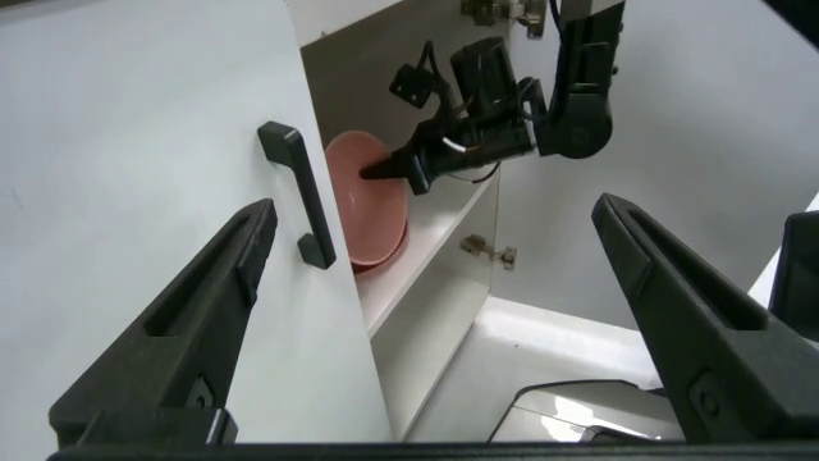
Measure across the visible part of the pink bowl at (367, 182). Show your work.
Real size ≈ 15.0 cm
Endpoints: (356, 132), (386, 259)
Apparent size = √((386 − 356)² + (259 − 132)²) = 130 px
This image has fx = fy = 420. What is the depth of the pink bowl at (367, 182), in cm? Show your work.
Depth = focal length × real size / apparent size = 420 × 15.0 / 130 = 48.5 cm
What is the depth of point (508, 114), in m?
0.41
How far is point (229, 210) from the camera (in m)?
0.22
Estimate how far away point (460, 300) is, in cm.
81.1
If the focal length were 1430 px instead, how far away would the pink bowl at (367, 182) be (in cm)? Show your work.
Depth = focal length × real size / apparent size = 1430 × 15.0 / 130 = 165.0 cm
